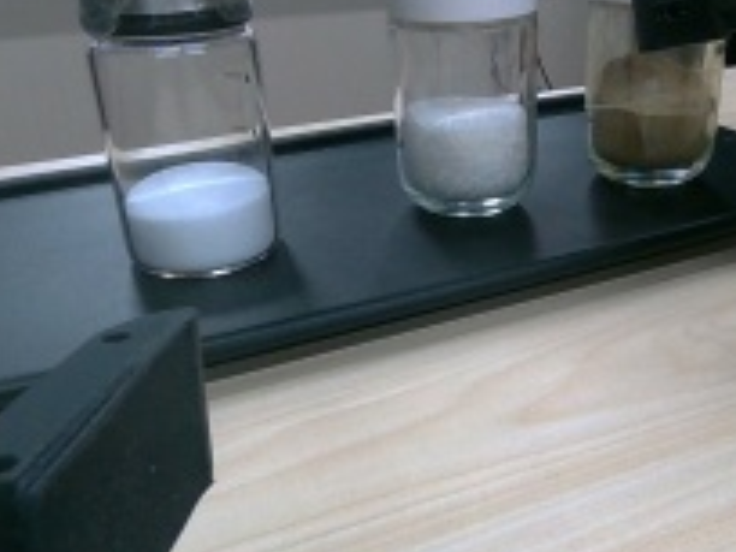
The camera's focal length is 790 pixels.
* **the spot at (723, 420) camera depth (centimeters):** 20.9
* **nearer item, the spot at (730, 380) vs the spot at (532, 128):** spot at (730, 380)
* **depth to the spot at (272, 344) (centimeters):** 24.8
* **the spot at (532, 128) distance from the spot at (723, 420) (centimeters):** 15.5
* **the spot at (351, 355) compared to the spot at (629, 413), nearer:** spot at (629, 413)
